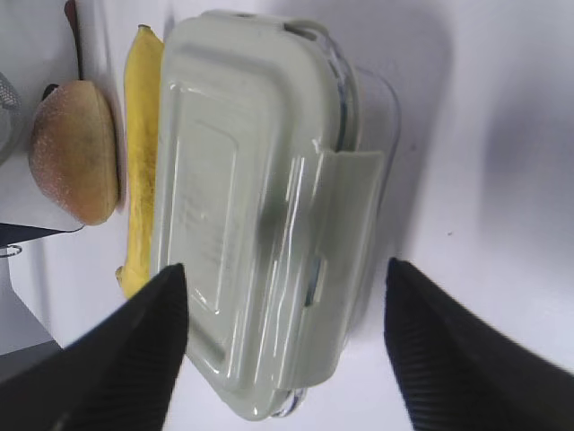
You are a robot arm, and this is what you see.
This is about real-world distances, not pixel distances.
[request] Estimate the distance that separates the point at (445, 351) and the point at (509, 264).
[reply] roughly 0.074 m
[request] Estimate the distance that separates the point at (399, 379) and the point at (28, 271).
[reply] roughly 0.763 m
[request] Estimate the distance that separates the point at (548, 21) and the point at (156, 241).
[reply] roughly 0.165 m
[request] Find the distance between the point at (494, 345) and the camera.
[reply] roughly 0.078 m
